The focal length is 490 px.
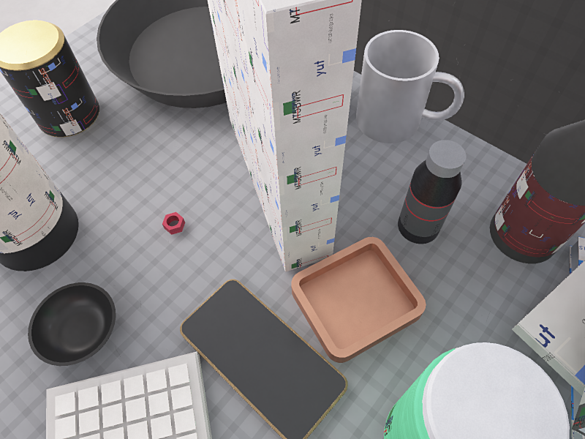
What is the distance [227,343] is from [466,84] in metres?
0.71

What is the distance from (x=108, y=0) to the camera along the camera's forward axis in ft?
6.86

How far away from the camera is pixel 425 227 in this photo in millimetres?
467

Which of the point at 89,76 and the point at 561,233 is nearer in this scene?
the point at 561,233

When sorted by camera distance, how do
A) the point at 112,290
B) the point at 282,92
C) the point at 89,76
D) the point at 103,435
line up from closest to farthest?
the point at 282,92
the point at 103,435
the point at 112,290
the point at 89,76

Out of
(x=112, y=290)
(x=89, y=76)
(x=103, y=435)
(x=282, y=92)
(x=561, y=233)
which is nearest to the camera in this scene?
(x=282, y=92)

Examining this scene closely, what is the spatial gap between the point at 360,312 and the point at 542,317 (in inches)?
6.12

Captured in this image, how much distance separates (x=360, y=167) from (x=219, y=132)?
0.17 meters

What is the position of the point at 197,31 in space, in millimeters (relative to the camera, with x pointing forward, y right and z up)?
(662, -128, 255)

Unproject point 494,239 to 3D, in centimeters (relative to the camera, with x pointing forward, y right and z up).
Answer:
(49.1, 20.3, -2.0)

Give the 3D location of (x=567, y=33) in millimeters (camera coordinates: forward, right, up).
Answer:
(732, 411, 279)

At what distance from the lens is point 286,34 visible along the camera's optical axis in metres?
0.24

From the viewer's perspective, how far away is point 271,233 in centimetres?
50.3

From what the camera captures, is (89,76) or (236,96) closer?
(236,96)

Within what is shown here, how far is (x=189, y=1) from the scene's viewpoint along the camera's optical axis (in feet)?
2.24

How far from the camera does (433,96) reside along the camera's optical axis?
990 mm

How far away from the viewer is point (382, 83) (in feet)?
1.61

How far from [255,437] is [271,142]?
0.25 meters

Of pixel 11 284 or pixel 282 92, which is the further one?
pixel 11 284

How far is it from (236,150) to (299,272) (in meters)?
0.18

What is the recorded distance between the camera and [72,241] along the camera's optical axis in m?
0.50

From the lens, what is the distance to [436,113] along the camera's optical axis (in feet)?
1.79

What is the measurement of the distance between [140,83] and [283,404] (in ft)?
1.40
